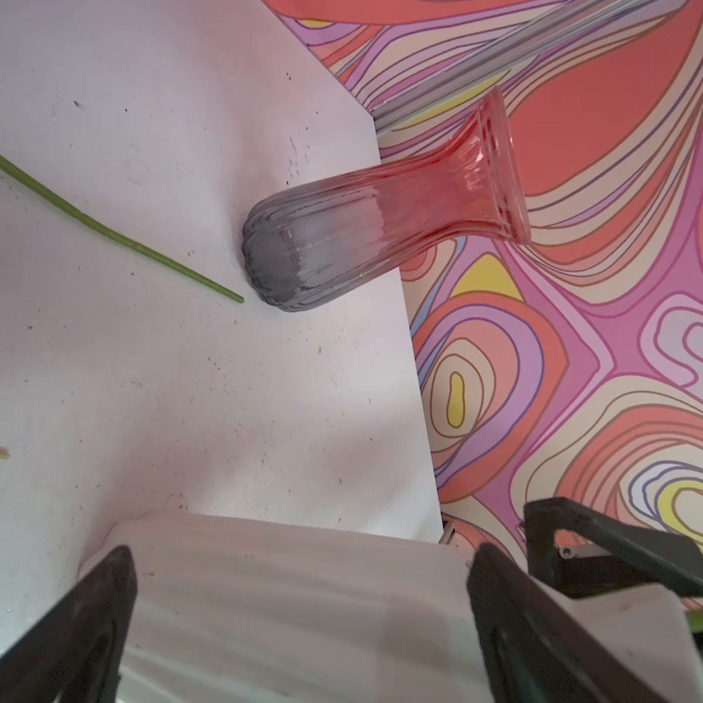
finger alignment to the vase at (x=328, y=232): 24 mm right and 23 mm up
jaw tips to the vase at (x=328, y=232) forward along the gripper's axis: 251 mm
